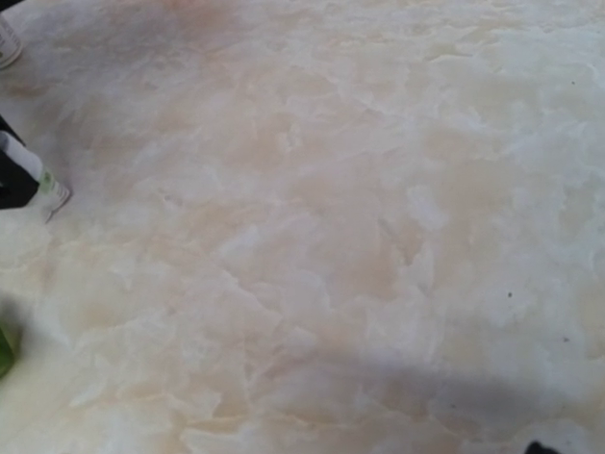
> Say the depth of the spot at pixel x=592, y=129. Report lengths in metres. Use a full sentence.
From the lens, the spot at pixel x=592, y=129 is about 0.232 m away.
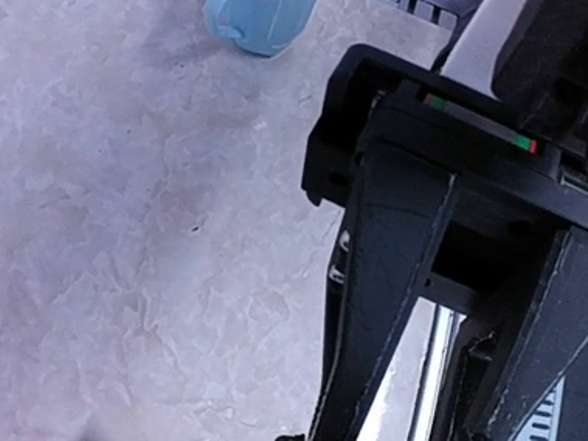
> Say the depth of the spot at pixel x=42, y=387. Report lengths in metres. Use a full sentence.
From the lens, the spot at pixel x=42, y=387 is about 0.354 m away.
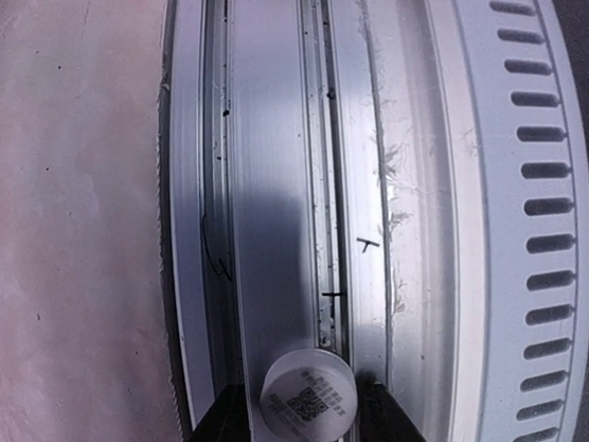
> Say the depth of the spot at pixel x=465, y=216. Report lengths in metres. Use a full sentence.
From the lens, the spot at pixel x=465, y=216 is about 0.095 m away.
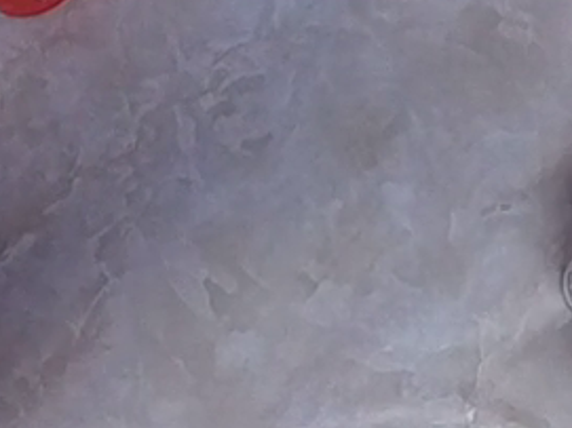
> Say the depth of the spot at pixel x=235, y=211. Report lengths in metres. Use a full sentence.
From the lens, the spot at pixel x=235, y=211 is about 0.267 m away.
